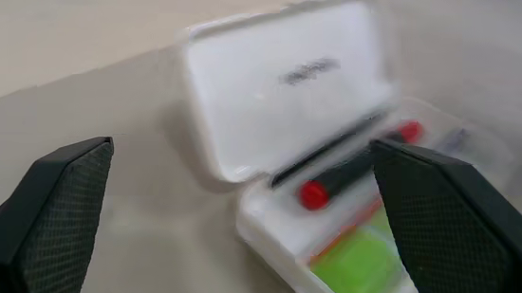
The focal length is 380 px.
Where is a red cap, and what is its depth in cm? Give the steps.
Pixel: (312, 194)
Endpoints: (302, 185), (323, 206)
Size in pixels = √((323 - 302)² + (206 - 185)²) = 30 px
Actual size ≈ 1.5 cm
Distance = focal length · actual size / size in pixels = 380 · 1.5 / 30 = 19.0 cm
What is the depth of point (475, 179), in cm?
7.1
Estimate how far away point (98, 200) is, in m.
0.091
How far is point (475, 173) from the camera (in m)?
0.073
